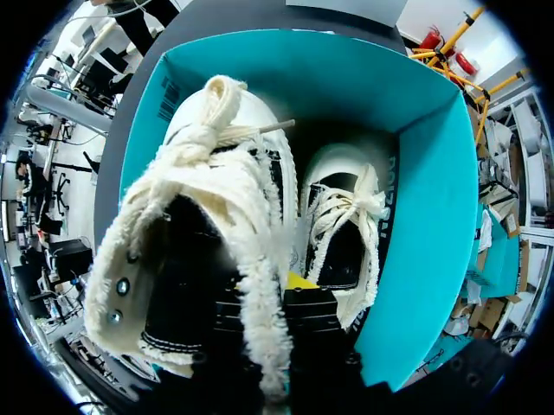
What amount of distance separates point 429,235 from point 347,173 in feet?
0.421

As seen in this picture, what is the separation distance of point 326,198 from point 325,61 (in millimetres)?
130

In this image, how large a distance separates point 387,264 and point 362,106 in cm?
21.8

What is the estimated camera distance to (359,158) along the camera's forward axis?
7.28 inches

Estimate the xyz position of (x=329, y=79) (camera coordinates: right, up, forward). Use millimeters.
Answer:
(50, 126, 144)

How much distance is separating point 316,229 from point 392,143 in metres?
0.190

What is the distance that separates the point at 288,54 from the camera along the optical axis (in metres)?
0.118

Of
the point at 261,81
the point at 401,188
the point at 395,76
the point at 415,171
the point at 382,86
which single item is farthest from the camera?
the point at 401,188

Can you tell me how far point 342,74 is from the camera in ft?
0.432

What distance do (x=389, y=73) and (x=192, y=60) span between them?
182mm

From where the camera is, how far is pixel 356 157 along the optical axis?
0.607ft

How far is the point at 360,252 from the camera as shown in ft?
0.553

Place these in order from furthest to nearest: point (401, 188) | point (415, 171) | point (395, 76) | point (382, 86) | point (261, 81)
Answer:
point (401, 188) > point (415, 171) > point (261, 81) > point (382, 86) > point (395, 76)

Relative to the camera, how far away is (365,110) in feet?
0.599

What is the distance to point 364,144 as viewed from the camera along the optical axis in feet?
0.753

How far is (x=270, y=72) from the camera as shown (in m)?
0.146

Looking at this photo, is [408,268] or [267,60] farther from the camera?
[408,268]

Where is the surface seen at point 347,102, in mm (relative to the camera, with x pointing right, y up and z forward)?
(80, 121, 177)

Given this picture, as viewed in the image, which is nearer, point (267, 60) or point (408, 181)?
point (267, 60)

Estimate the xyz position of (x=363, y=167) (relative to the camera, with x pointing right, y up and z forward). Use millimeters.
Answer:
(91, 42, 178)

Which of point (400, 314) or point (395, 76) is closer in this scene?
point (395, 76)

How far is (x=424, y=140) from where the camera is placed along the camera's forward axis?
6.80 inches

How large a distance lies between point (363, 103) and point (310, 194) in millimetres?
126
